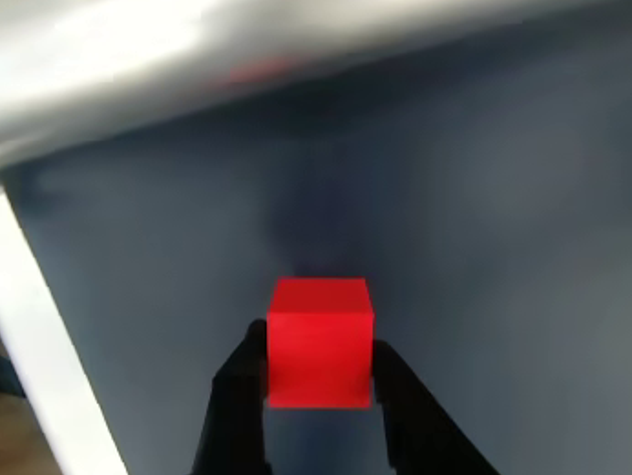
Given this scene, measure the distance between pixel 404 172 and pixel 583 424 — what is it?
120 millimetres

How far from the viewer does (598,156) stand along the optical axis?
153 millimetres

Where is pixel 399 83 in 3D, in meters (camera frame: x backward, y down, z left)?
(-0.149, -0.052, -0.028)

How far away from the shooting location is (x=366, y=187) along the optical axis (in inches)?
6.09

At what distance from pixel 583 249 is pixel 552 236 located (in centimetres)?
1.3

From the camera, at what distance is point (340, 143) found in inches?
5.99

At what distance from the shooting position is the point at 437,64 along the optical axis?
0.485ft

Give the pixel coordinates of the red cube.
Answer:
[320,340]

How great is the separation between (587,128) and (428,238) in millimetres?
67

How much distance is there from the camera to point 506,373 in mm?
167

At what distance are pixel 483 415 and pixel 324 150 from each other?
0.378 ft

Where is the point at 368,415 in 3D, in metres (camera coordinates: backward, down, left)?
(-0.165, 0.065, -0.019)

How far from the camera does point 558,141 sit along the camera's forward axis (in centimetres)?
15.3

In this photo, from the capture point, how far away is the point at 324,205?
156 mm

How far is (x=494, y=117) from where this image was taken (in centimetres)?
15.1
